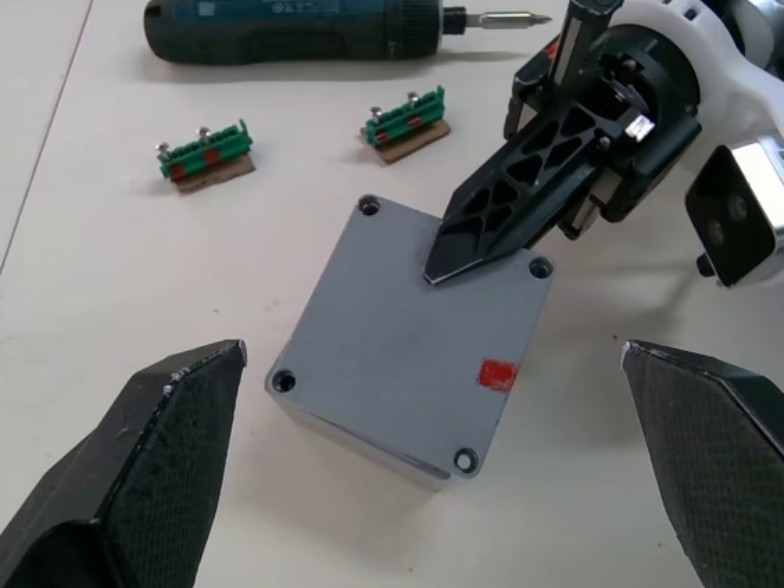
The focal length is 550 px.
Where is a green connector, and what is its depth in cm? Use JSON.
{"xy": [387, 126], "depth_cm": 28.2}
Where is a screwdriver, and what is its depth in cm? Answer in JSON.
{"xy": [375, 20], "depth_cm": 29.9}
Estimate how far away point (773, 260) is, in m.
0.17
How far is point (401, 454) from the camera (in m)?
0.17
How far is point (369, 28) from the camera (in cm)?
30.1
